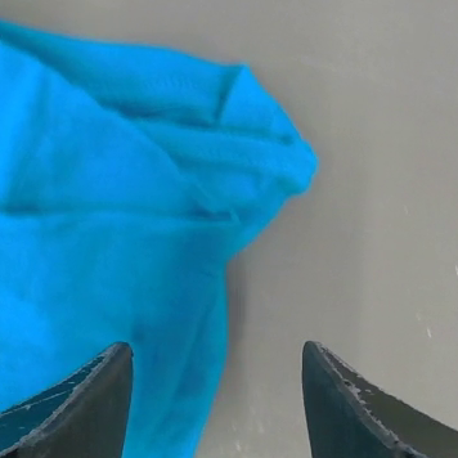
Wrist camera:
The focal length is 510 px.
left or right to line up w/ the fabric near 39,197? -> left
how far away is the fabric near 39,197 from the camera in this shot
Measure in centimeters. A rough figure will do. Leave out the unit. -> 15
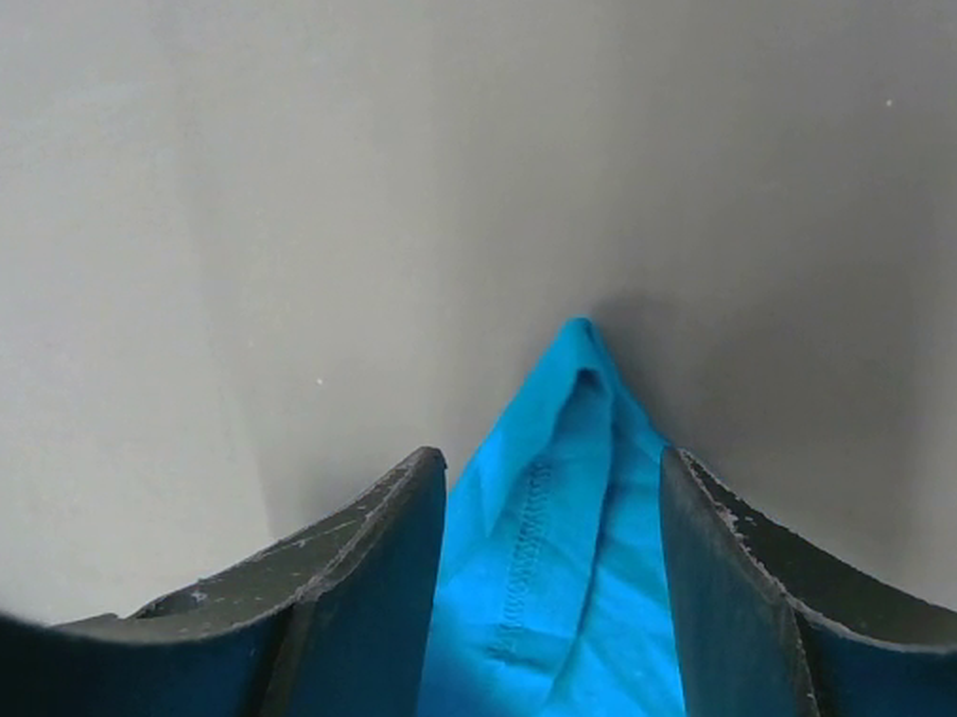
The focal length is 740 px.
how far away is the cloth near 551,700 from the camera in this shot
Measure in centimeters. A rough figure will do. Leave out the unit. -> 17
